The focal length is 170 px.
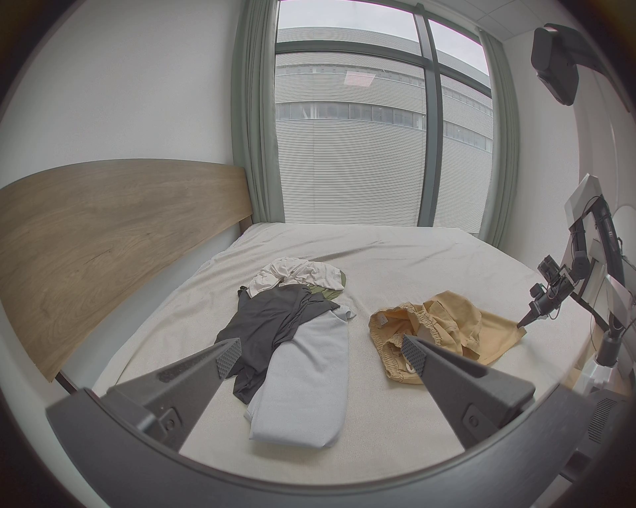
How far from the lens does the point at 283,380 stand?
0.27 metres

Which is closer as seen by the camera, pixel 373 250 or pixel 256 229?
pixel 373 250

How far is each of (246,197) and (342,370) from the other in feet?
4.31

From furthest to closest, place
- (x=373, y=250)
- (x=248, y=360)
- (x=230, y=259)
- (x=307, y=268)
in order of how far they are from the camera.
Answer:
(x=373, y=250)
(x=230, y=259)
(x=307, y=268)
(x=248, y=360)

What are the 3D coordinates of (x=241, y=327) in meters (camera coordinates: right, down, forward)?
(-0.180, 0.172, 0.363)

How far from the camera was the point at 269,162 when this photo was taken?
117.8 cm

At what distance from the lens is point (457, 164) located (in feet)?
3.99

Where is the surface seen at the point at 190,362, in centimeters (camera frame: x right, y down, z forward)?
(-5.2, 4.4, 5.2)

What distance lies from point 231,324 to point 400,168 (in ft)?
5.50

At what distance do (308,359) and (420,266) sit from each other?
0.66m

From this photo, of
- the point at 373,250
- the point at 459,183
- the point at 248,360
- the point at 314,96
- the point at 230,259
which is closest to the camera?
the point at 248,360

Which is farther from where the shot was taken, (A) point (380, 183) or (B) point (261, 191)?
(A) point (380, 183)

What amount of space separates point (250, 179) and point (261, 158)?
0.599 ft

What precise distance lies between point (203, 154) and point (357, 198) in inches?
48.02

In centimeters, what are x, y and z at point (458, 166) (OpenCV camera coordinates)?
(132.3, -83.1, 122.4)

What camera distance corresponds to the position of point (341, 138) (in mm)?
1272

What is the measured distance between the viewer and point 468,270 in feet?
2.20

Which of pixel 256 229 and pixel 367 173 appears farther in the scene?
pixel 367 173

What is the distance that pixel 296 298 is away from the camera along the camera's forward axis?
1.545 feet

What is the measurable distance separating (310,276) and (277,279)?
116 millimetres

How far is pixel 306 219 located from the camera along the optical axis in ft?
4.99

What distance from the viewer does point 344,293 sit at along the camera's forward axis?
1.857ft

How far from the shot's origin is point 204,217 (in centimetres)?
74.4
